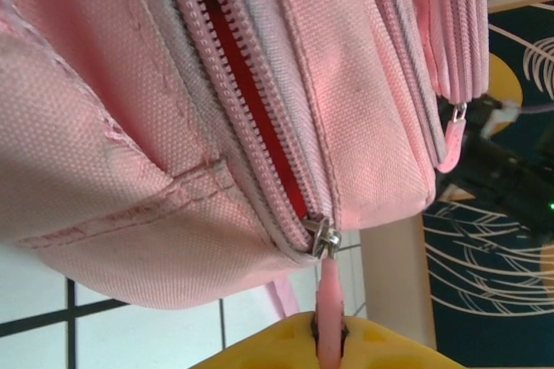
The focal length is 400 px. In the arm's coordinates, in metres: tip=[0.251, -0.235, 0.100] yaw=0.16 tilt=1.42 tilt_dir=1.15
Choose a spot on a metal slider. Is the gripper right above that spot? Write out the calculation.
Metal slider: pixel (323, 238)
Where the gripper would land: (19, 351)
Offset right in the image: about 0.002 m
Offset up in the image: about 0.027 m
Image right, in the arm's axes = (cos(yaw), sin(yaw)) = (cos(0.16), sin(0.16)) = (0.987, 0.159)
Image up, in the arm's axes = (-sin(yaw), cos(yaw)) = (-0.159, 0.987)
Move = offset right * image right + offset up * image up = 0.002 * (0.987, 0.159) + 0.027 * (-0.159, 0.987) = (-0.002, 0.027) m
Target = tip + move = (0.251, -0.235) + (-0.002, 0.027) = (0.249, -0.208) m
Length of the move = sqrt((-0.002)^2 + 0.027^2) = 0.027 m
Lined up (within 0.02 m)? 0.027 >= 0.02, so no
